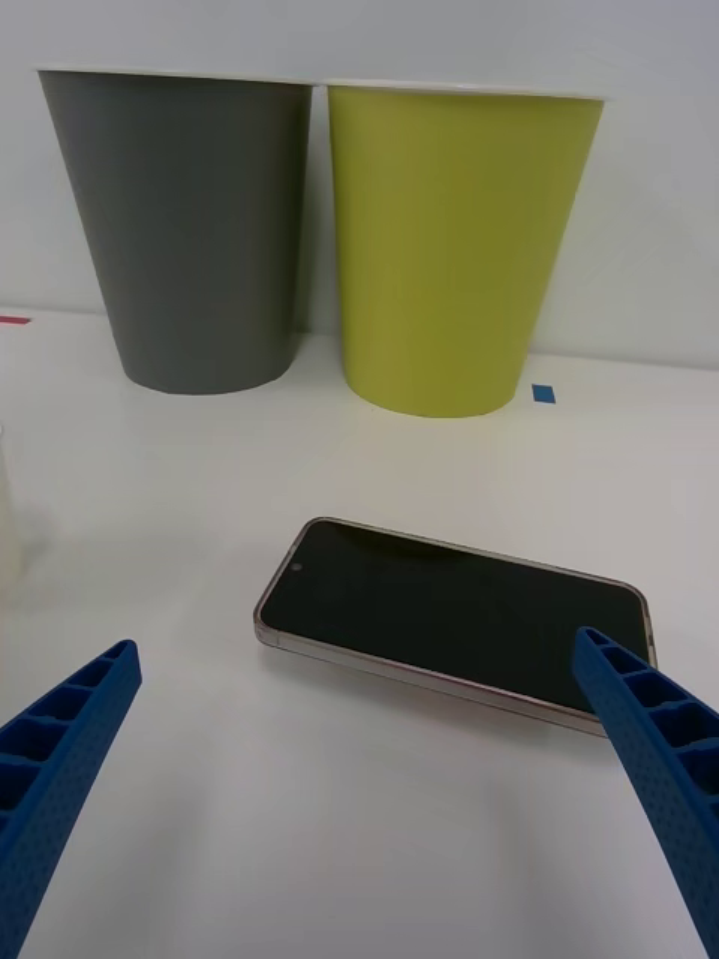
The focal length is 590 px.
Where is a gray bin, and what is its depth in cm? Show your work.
Position in the image: (193, 221)
Opposite edges: (160, 389), (176, 77)
Apparent span = √((176 - 160)² + (389 - 77)²) = 312 px
Physical span ≈ 22.7 cm
Depth = focal length × physical span / apparent span = 590 × 22.7 / 312 = 42.9 cm
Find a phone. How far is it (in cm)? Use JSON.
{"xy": [457, 621], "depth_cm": 24.7}
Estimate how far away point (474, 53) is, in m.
0.480
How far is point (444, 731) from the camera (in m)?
0.245
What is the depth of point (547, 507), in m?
0.385
